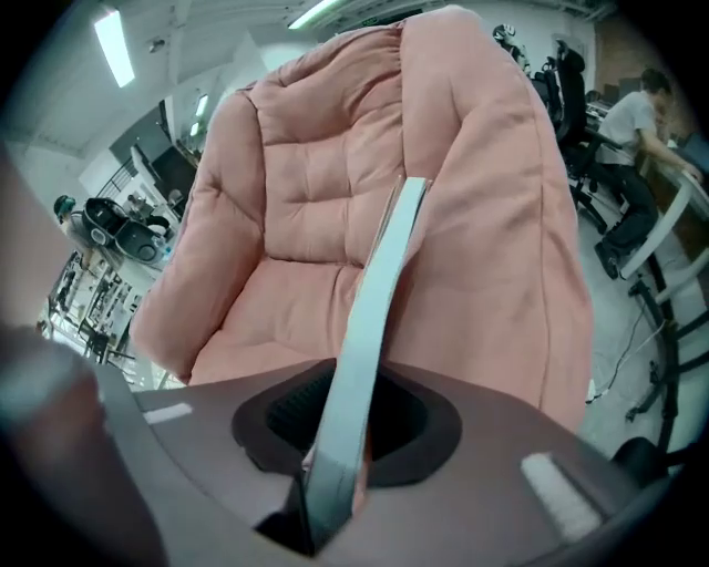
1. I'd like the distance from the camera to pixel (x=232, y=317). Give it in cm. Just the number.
30.2
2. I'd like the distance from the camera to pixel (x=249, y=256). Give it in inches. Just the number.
14.0
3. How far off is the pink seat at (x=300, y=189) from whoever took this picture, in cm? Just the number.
33.2
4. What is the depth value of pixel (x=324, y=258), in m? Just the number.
0.352
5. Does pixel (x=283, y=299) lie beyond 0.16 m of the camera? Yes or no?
yes
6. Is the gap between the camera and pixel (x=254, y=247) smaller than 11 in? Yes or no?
no
